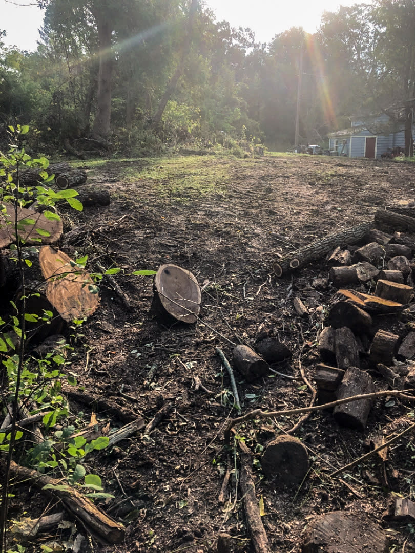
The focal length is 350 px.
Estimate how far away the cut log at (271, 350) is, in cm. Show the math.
Opposite edges: (262, 339), (283, 360)
True size ≈ 23.7 cm
Size in pixels = √((283 - 262)² + (360 - 339)²) = 30 px
Distance from the camera = focal length · true size / size in pixels = 350 · 23.7 / 30 = 276.5 cm
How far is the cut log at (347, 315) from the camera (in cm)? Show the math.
Opposite edges: (328, 312), (372, 322)
True size ≈ 35.4 cm
Size in pixels = √((372 - 328)² + (322 - 312)²) = 45 px
Distance from the camera = focal length · true size / size in pixels = 350 · 35.4 / 45 = 275.3 cm
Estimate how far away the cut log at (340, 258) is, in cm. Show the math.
Opposite edges: (327, 260), (351, 260)
True size ≈ 26.8 cm
Size in pixels = 351 - 327 = 24 px
Distance from the camera = focal length · true size / size in pixels = 350 · 26.8 / 24 = 390.8 cm
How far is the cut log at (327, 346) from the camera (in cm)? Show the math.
Opposite edges: (326, 327), (326, 362)
True size ≈ 26.9 cm
Size in pixels = 362 - 327 = 35 px
Distance from the camera = focal length · true size / size in pixels = 350 · 26.9 / 35 = 269.0 cm
